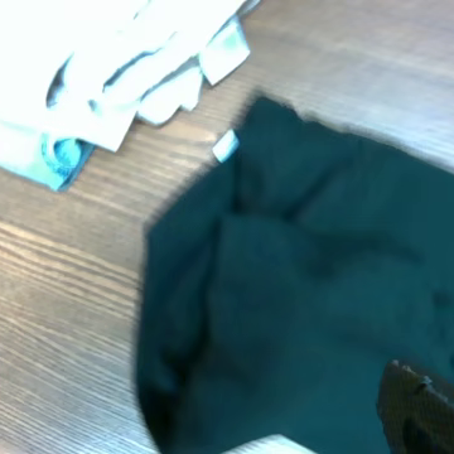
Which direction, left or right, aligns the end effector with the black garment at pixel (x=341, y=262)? My answer: right.
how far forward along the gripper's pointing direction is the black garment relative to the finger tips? Roughly 180 millimeters.
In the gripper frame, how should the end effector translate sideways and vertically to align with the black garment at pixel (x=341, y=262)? Move the gripper 110 millimeters right and 79 millimeters down.
